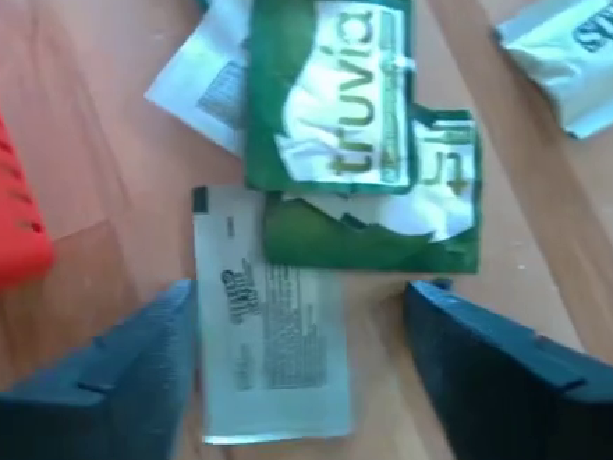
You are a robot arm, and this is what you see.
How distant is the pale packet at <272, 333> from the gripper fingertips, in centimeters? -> About 1.4cm.
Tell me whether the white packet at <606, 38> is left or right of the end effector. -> Right for the white packet at <606, 38>.
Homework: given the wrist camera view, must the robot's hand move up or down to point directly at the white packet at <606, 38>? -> Shift up.
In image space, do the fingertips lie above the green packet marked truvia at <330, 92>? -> No.
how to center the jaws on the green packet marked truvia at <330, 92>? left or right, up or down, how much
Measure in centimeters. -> I'd say 0.4cm to the right and 4.7cm up.
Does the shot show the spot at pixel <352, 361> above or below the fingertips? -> In the shot, the spot at pixel <352, 361> is below the fingertips.
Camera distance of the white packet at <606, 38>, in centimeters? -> The camera is 9.7cm from the white packet at <606, 38>.
